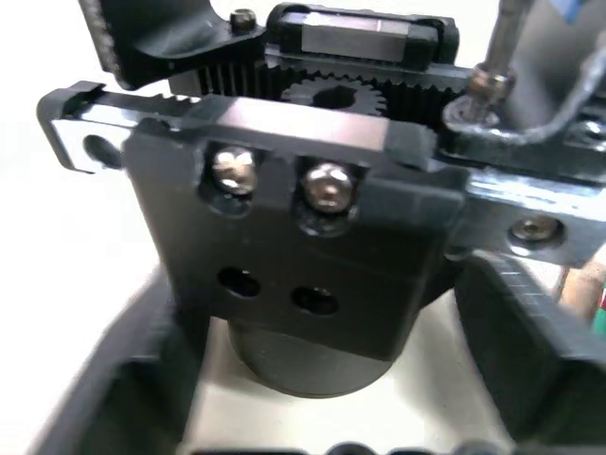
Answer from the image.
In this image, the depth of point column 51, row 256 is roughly 4.3 inches.
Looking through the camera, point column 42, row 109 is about 2.2 inches away.
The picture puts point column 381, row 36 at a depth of 2.5 inches.
